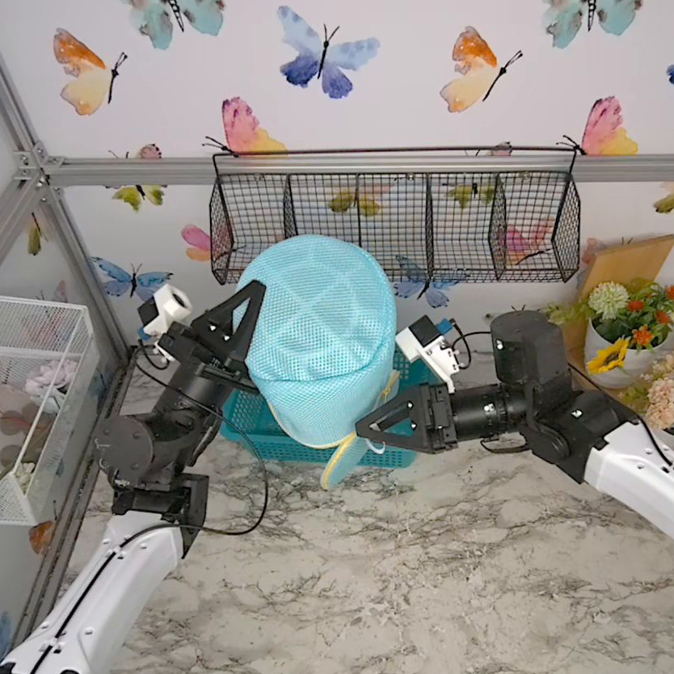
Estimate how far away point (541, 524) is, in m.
0.991
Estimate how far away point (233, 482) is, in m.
1.041
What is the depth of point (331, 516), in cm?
99.7
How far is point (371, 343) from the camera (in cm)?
58.8
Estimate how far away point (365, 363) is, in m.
0.588
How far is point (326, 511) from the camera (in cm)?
100.6
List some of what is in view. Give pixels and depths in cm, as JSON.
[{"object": "white pot yellow pink flowers", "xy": [670, 391], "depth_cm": 87.0}, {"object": "wooden zigzag shelf", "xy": [640, 262], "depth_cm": 99.9}, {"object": "white pot orange flowers", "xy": [627, 325], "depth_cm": 99.2}]
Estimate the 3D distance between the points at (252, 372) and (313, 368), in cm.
6.0
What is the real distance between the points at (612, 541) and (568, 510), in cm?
8.3
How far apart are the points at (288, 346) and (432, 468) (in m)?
0.532
